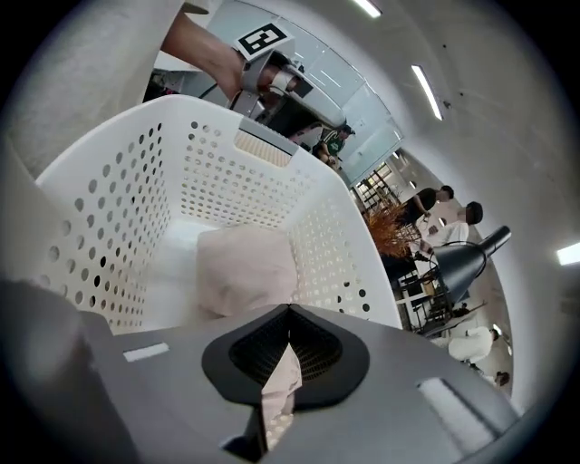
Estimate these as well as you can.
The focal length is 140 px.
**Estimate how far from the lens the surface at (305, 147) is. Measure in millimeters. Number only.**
2960

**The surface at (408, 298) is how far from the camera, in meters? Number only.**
1.690

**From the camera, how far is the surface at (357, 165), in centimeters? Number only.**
362.9

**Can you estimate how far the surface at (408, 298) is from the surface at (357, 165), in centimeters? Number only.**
366.2

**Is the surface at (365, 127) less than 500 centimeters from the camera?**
yes

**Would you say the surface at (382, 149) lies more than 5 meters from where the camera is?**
no

